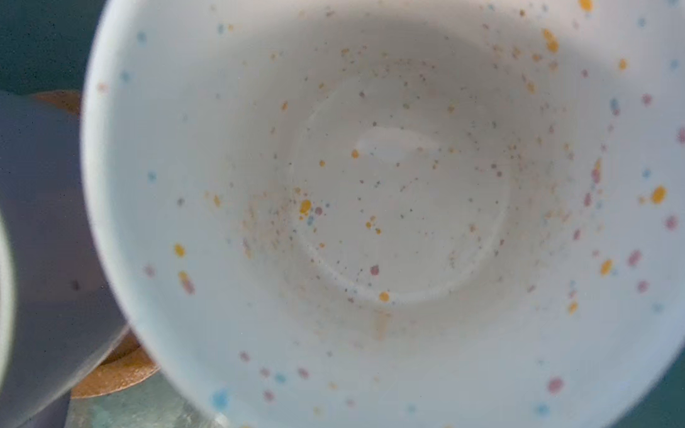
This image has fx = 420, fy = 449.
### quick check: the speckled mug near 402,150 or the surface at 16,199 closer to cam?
Closer: the surface at 16,199

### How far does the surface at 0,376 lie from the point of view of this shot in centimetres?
8.7 cm from the camera.

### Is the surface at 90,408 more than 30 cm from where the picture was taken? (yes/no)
no

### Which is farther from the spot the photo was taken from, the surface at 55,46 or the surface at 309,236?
The surface at 55,46 lies farther out.

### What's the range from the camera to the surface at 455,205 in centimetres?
13.2 cm from the camera.

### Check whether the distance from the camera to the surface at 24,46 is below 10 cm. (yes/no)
no

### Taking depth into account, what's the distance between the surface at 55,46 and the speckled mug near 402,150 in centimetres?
I'd say 14.6 cm.

